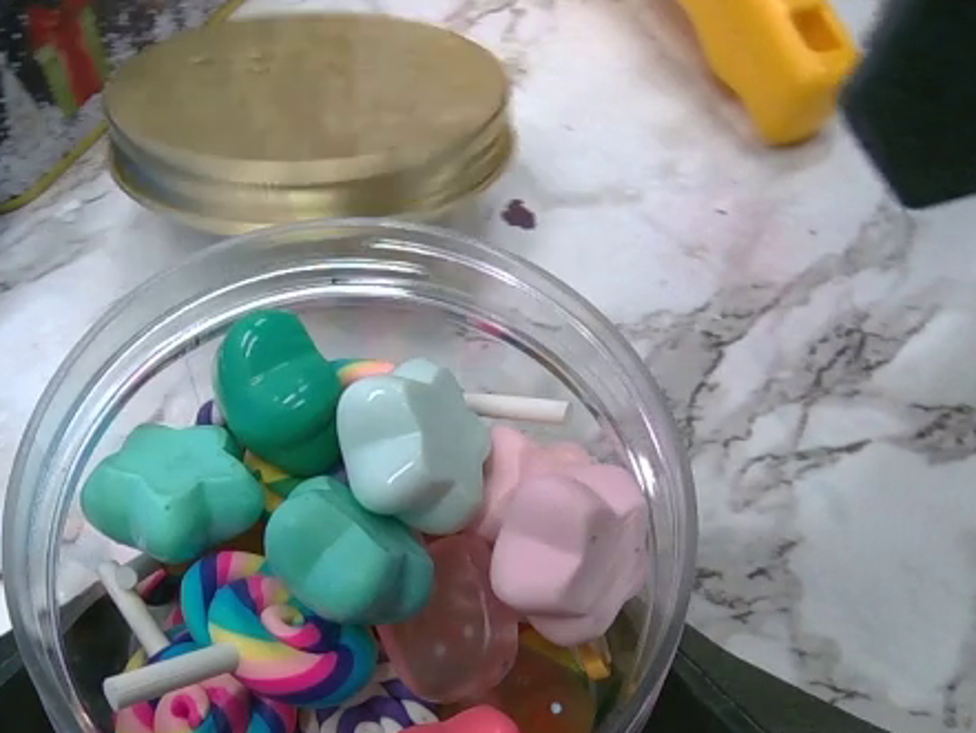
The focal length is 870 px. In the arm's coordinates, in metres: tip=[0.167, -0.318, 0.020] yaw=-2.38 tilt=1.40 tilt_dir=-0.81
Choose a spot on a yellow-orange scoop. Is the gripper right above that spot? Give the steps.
Yellow-orange scoop: at (775, 40)
Going straight down, the gripper lands at: (361, 603)
Error right in the picture ~ 0.094 m
Error up in the picture ~ 0.136 m
Picture right, in the arm's axes = (cos(yaw), sin(yaw)) = (cos(-2.38), sin(-2.38)) = (-0.724, -0.690)
Picture up, in the arm's axes = (-sin(yaw), cos(yaw)) = (0.690, -0.724)
Move = error right * picture right + error up * picture up = 0.094 * (-0.724, -0.690) + 0.136 * (0.690, -0.724) = (0.026, -0.163) m
Target = tip + move = (0.167, -0.318) + (0.026, -0.163) = (0.193, -0.481) m
Length of the move = sqrt(0.026**2 + (-0.163)**2) = 0.165 m
Lined up (within 0.02 m)? 0.165 >= 0.02, so no
